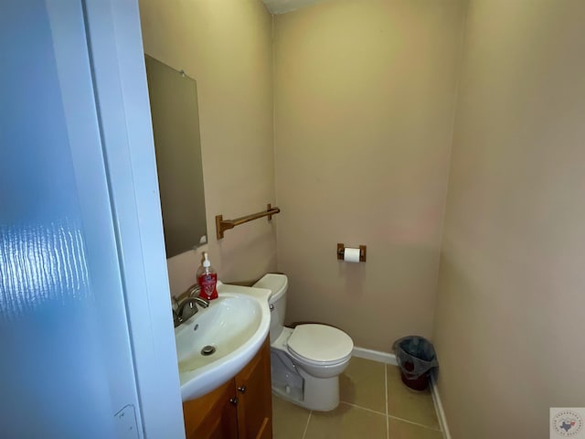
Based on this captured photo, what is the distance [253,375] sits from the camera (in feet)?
3.60

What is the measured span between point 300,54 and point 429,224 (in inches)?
60.7

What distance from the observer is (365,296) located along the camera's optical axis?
6.40ft

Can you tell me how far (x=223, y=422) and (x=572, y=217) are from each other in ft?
4.08

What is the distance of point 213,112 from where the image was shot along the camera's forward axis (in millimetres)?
1264

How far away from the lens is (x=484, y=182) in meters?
1.08

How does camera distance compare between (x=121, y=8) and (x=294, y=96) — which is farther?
(x=294, y=96)

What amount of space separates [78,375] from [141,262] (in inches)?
6.8

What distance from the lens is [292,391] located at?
1687mm

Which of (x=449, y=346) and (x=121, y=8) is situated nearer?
(x=121, y=8)

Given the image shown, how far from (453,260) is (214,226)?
1388 mm

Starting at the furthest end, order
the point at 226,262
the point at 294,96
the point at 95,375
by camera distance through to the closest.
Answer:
the point at 294,96 → the point at 226,262 → the point at 95,375

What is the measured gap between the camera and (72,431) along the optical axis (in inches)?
13.7

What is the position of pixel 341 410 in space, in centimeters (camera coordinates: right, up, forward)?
(32, -125, 160)

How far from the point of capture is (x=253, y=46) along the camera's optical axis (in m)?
1.59

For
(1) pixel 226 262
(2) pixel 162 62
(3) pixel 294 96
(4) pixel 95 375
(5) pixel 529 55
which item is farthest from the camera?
(3) pixel 294 96

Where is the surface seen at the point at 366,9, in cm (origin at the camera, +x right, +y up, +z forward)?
(49, 139, 161)

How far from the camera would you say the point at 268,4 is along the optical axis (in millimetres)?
1696

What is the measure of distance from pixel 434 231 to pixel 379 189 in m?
0.48

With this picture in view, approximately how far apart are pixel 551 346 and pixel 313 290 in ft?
5.03

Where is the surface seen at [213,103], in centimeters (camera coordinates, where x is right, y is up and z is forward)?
(-41, 60, 126)

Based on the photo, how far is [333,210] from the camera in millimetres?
1908

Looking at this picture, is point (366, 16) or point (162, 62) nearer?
point (162, 62)
